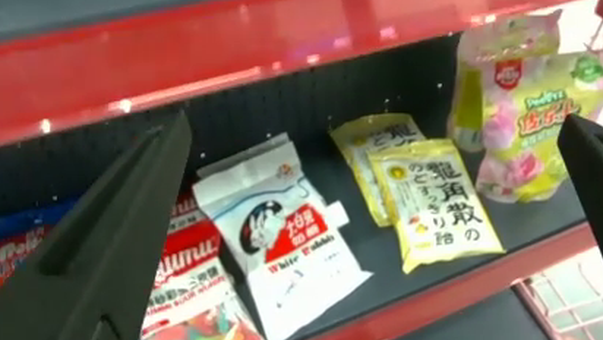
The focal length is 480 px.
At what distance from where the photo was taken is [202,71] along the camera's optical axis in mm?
233

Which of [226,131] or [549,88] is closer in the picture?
[549,88]

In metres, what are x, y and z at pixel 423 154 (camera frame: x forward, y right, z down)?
(0.682, 0.177, -0.022)

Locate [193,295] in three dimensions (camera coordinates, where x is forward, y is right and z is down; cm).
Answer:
(55.0, -11.8, 13.9)

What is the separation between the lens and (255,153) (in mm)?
677

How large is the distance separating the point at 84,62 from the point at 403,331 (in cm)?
49.7

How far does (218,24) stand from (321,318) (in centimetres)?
41.1

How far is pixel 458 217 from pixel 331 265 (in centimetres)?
18.0

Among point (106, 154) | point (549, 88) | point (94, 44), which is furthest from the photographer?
point (106, 154)

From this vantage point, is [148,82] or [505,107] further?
[505,107]

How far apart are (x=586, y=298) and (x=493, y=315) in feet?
0.806

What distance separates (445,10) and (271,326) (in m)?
0.407

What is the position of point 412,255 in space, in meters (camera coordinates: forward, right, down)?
(0.583, 0.136, 0.105)

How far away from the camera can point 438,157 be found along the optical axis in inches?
26.67

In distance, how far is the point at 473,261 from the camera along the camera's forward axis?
0.590m

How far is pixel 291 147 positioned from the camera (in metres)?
0.651

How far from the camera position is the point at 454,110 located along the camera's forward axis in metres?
0.671

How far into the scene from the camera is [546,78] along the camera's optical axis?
0.555 meters

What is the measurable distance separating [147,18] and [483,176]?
53.6cm

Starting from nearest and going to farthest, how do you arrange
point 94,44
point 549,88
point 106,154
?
point 94,44
point 549,88
point 106,154

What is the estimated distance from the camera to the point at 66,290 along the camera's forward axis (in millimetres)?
80

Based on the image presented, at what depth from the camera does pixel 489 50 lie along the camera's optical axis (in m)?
0.590

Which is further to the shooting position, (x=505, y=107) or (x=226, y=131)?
(x=226, y=131)
